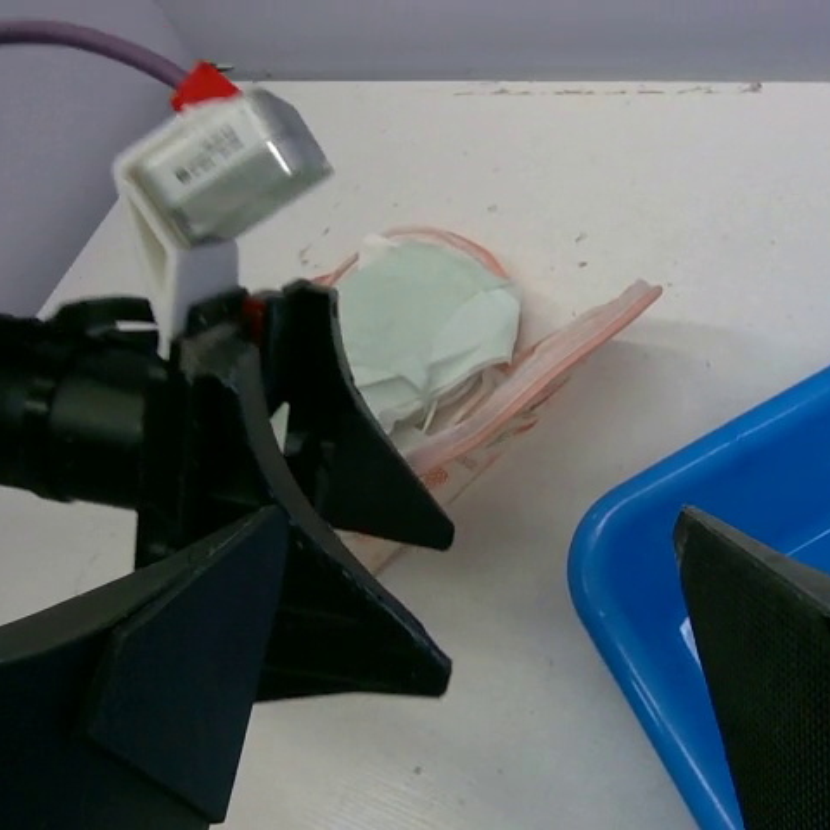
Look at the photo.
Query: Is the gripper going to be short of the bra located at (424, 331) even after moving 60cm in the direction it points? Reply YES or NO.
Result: NO.
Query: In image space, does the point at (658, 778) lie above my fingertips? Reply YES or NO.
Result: NO.
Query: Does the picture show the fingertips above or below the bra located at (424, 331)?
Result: Below.
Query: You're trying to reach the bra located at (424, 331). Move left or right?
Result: Left.
